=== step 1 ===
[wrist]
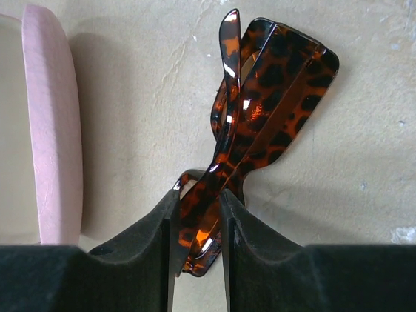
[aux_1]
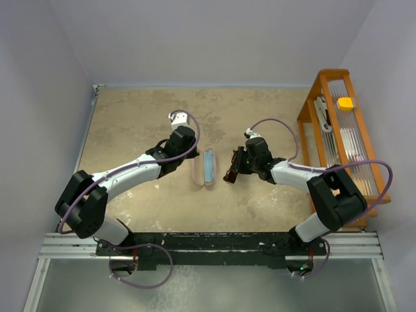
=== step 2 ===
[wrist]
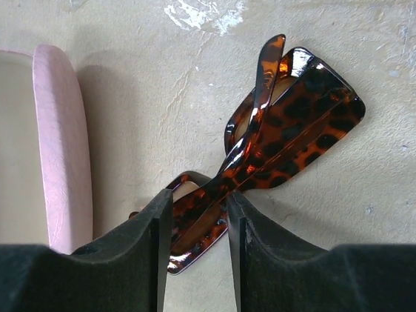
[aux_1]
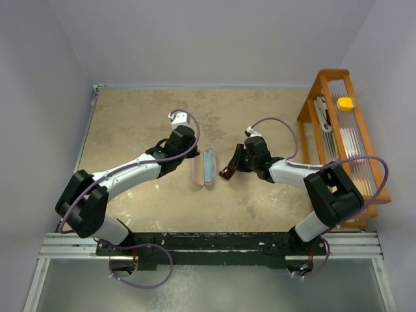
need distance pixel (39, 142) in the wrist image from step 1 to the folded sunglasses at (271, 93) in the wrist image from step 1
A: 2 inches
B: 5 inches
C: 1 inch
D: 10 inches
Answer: B: 5 inches
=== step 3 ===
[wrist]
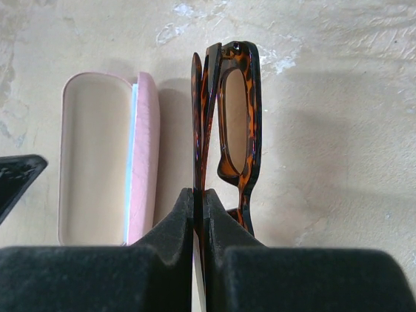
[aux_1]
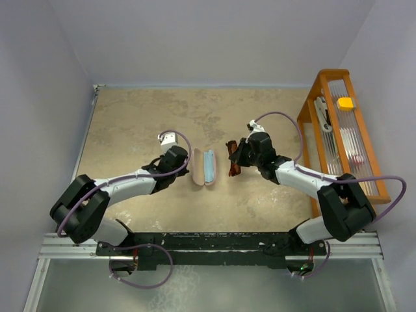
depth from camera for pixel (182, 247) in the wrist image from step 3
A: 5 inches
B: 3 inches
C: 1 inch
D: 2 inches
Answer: B: 3 inches
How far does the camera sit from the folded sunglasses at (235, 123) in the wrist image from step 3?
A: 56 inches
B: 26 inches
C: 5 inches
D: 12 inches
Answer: C: 5 inches
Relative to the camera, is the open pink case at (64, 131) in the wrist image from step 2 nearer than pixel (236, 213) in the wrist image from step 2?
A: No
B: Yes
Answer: A: No
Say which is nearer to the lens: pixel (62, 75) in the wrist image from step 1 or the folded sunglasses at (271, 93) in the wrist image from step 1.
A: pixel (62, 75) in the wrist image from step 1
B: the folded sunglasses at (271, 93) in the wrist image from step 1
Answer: B: the folded sunglasses at (271, 93) in the wrist image from step 1
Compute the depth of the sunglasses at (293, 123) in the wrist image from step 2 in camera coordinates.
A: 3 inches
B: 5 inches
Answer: B: 5 inches
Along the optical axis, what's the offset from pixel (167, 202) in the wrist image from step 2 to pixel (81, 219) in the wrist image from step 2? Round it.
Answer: 2 inches
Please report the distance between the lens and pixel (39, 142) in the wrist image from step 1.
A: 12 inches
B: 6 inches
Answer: B: 6 inches
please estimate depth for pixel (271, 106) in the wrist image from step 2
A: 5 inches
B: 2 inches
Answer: A: 5 inches
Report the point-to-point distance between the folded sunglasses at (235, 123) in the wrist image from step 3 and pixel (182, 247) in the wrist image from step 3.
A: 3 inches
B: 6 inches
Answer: A: 3 inches
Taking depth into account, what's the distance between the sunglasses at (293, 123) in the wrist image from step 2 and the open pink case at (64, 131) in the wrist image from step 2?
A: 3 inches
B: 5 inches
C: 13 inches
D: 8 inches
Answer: B: 5 inches
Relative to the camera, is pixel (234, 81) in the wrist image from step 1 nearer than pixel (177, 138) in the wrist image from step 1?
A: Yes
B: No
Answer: A: Yes
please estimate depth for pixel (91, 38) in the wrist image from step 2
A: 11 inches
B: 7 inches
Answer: B: 7 inches
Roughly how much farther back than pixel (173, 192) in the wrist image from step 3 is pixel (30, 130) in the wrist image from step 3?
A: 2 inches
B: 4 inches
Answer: B: 4 inches
